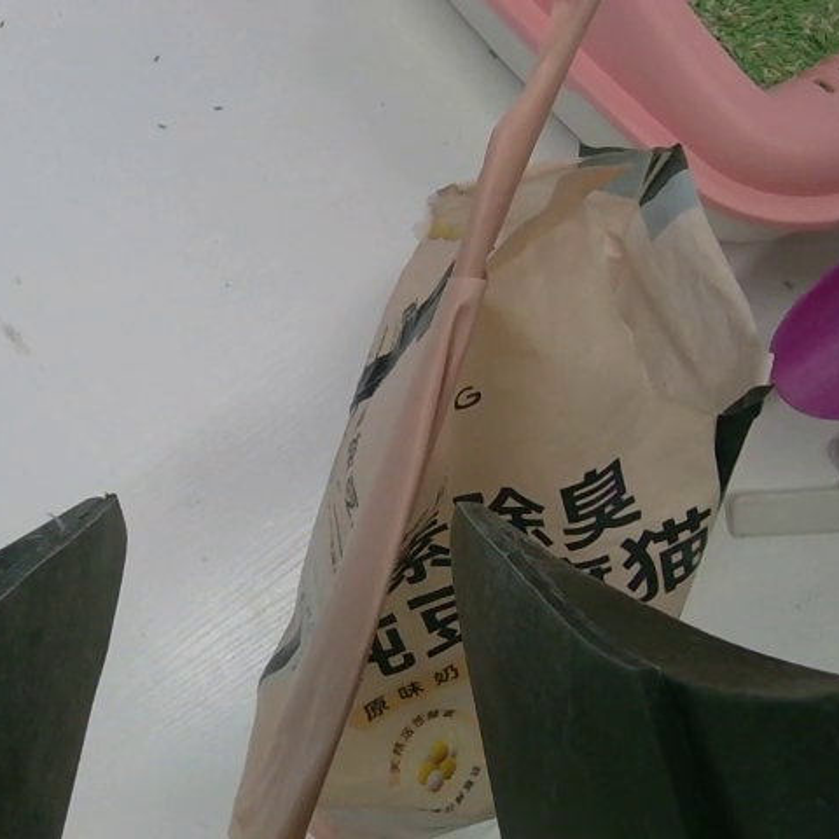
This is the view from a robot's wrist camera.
For someone standing behind the camera and looking the same way, is the litter box at (818, 149) to their left or right?
Right.
Which side edge, left or right, could the bag at (567, 420) reach only after the longer sideways trip?
Left.
